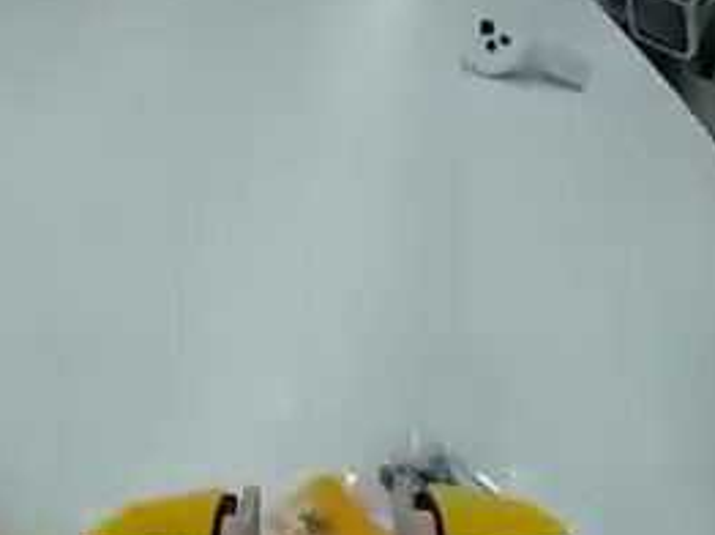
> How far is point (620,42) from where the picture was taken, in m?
0.707 metres
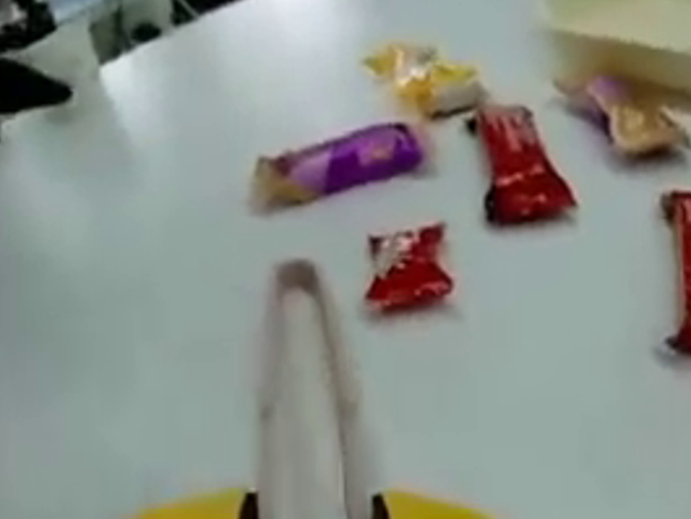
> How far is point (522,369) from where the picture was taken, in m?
0.160 metres
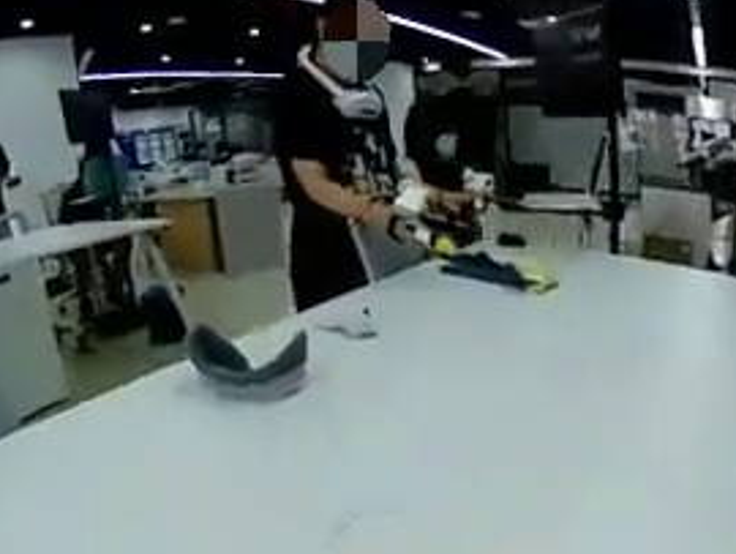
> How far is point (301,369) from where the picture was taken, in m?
0.774 metres
